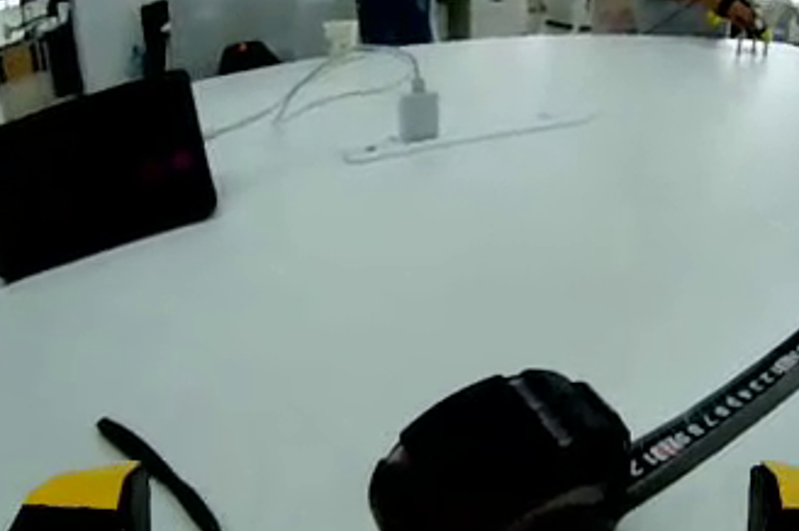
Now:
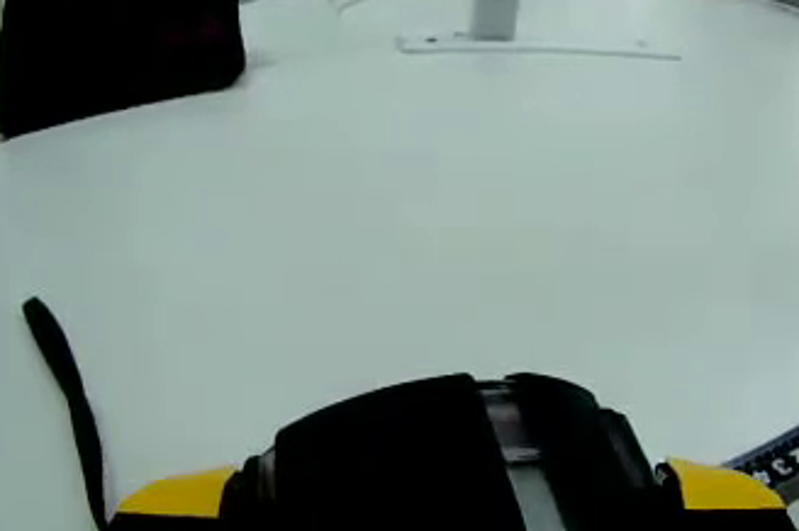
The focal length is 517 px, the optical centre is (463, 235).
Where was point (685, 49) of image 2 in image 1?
[588, 111]
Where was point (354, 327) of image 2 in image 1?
[381, 392]
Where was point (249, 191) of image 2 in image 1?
[261, 304]
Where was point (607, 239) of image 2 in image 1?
[553, 291]
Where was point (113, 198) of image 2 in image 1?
[140, 326]
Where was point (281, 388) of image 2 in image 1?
[340, 445]
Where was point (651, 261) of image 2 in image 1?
[590, 300]
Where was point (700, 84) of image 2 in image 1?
[605, 141]
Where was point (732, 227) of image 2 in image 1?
[649, 260]
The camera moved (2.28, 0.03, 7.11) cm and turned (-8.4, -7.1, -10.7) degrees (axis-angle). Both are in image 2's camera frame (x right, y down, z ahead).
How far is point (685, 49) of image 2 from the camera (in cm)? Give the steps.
In image 1: (588, 111)
Lens distortion: too large to triangulate
Estimated depth ≈ 56.2 cm
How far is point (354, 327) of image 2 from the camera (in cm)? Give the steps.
In image 1: (381, 392)
Lens distortion: small
Without the rotation = (381, 392) rotated by (8.4, 7.1, 10.7) degrees = (427, 300)
Parallax in x = 427 - 354 = 73 px
Pixels from centre = 427 - 463 = -36 px
Depth = (focal length * move right - pixels from centre * move ahead) / parallax = (517 * 2.28 - (-36) * 7.11) / 73 = (1178.76 - (-255.96)) / 73 = 1434.72 / 73 = 19.7 cm
